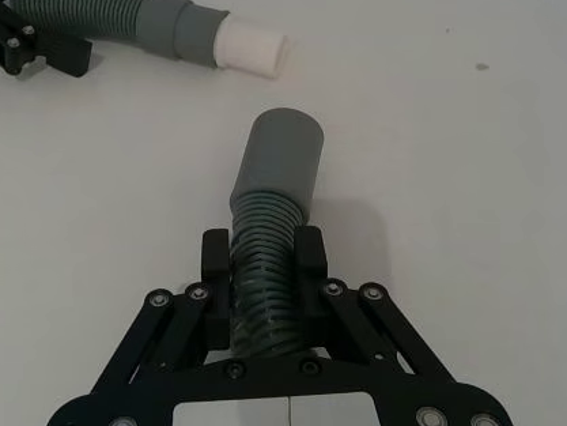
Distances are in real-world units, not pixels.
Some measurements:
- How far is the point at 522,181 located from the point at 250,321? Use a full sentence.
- The real-world distance between the point at 522,181 and the point at 250,321 is approximately 4.9 in.
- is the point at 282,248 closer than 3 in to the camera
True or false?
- false
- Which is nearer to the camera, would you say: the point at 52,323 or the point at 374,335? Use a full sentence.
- When the point at 52,323 and the point at 374,335 are compared by distance to the camera, the closer is the point at 374,335.
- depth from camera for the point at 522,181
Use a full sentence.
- The picture puts the point at 522,181 at a depth of 8.4 in.
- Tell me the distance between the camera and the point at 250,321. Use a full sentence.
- The picture puts the point at 250,321 at a depth of 6.3 in.
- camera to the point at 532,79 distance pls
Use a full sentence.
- The point at 532,79 lies at roughly 9.6 in from the camera.
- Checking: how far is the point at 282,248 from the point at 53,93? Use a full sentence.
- The Euclidean distance from the point at 282,248 to the point at 53,93 measures 5.8 in.
